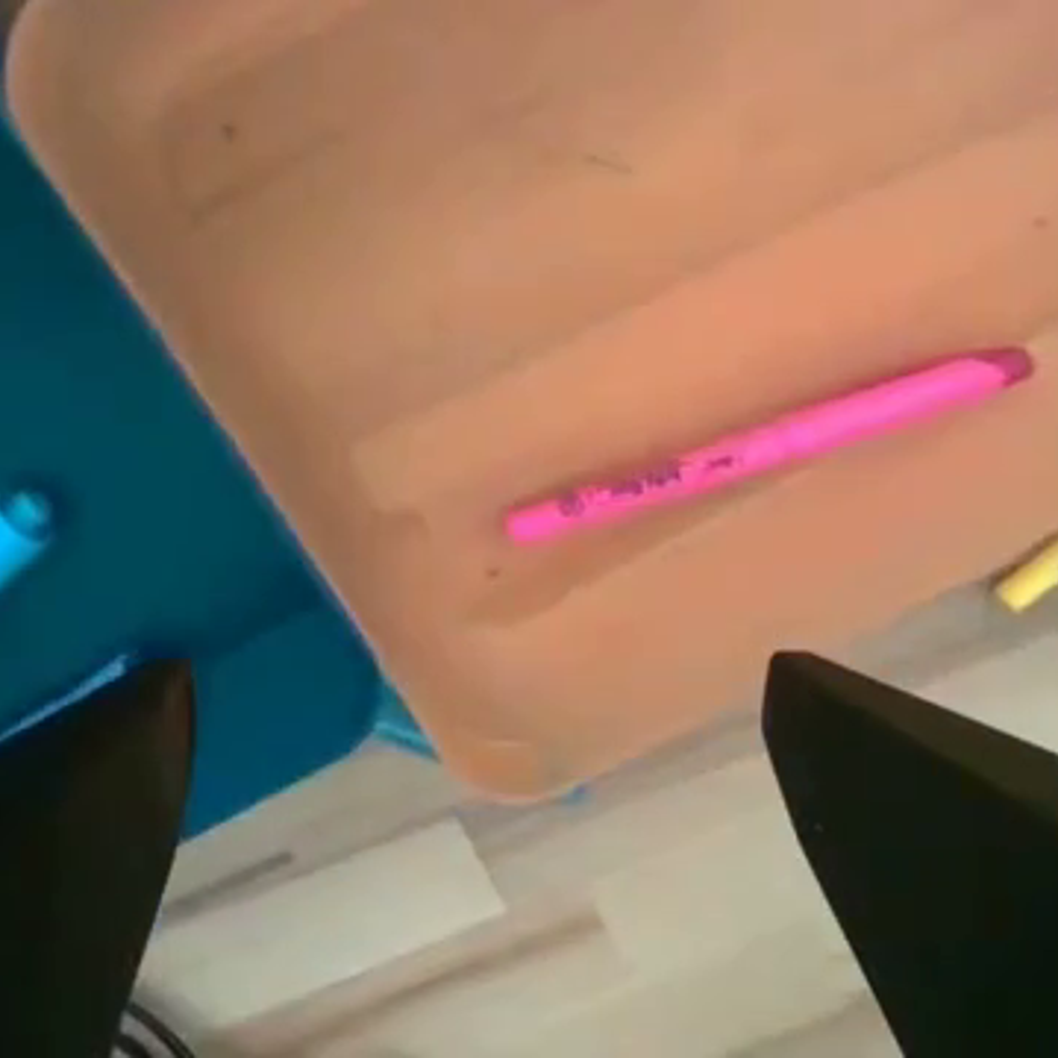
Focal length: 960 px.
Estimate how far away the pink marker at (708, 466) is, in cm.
24.3
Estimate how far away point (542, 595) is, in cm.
26.7
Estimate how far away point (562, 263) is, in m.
0.237
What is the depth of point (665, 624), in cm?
27.3
